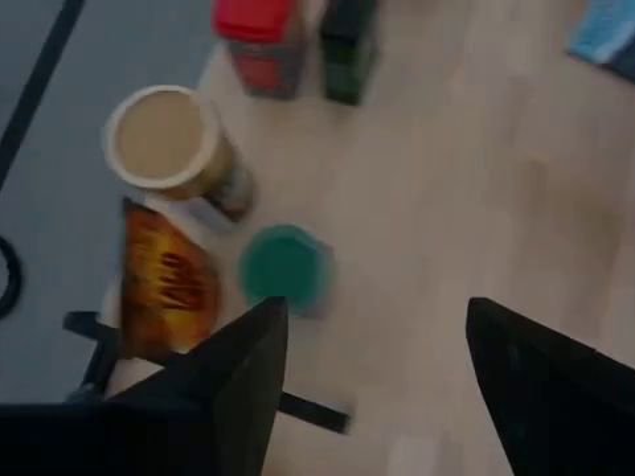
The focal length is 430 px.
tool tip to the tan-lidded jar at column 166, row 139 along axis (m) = 0.120
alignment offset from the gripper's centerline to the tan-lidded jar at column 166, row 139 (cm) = left by 9.7 / up by 3.1
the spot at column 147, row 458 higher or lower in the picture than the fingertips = lower
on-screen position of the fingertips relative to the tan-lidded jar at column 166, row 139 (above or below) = below
